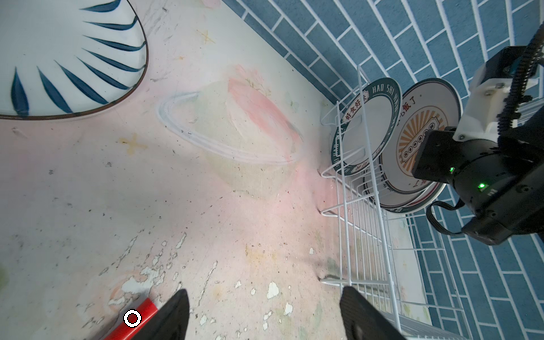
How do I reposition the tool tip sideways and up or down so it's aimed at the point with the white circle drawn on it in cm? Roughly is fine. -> Left 11 cm / down 7 cm.
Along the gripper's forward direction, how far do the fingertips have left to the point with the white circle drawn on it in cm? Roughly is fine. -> 3 cm.
